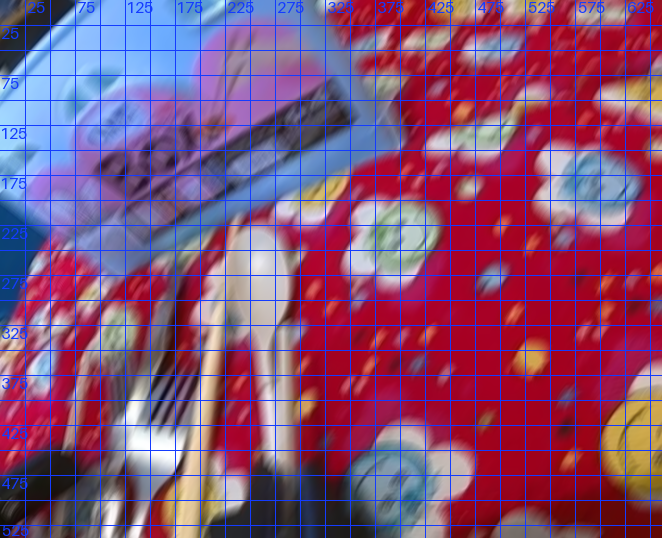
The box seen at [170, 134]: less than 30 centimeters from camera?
yes
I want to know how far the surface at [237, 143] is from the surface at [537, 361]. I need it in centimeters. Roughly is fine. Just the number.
15
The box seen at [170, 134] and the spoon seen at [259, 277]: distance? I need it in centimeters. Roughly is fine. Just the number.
8
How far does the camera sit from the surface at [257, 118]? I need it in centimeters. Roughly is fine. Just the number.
19
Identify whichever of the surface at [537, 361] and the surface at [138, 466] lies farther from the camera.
surface at [138, 466]
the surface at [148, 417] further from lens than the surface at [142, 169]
no
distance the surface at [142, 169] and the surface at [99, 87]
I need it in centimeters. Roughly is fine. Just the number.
5
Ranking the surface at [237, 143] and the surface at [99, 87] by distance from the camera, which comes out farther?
surface at [237, 143]
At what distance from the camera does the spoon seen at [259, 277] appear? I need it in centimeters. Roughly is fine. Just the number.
19
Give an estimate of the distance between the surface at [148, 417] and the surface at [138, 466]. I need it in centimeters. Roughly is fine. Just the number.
2
